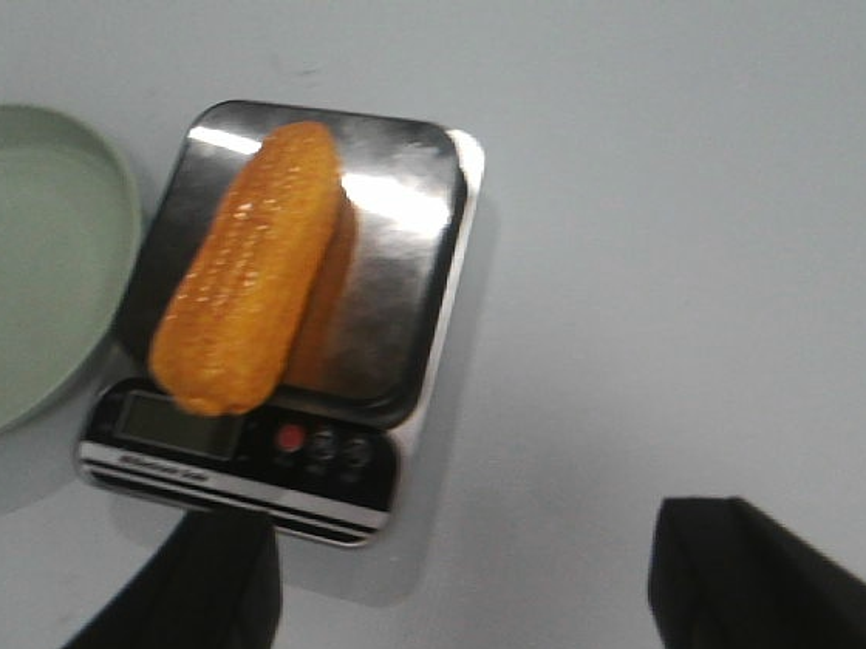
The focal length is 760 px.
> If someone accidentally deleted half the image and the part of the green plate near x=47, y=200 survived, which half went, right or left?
right
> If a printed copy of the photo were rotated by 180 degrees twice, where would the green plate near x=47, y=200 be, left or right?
left
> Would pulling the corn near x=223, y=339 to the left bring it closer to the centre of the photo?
no
